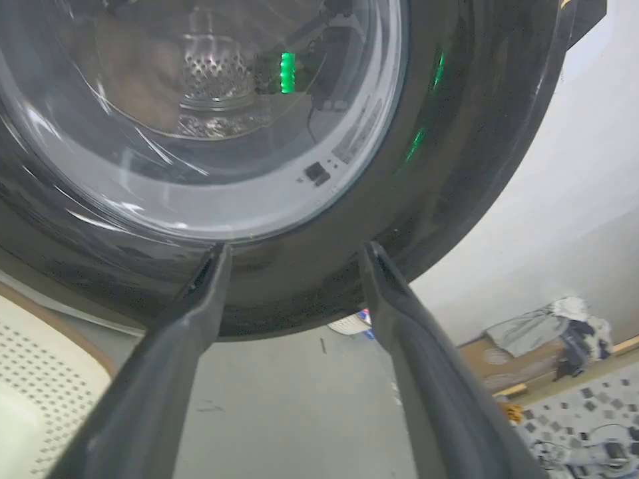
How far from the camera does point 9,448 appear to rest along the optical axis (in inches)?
14.65

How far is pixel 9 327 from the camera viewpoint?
0.355 meters

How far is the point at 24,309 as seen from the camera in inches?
13.57

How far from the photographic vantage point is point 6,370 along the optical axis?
1.261ft

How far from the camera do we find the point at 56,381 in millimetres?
400
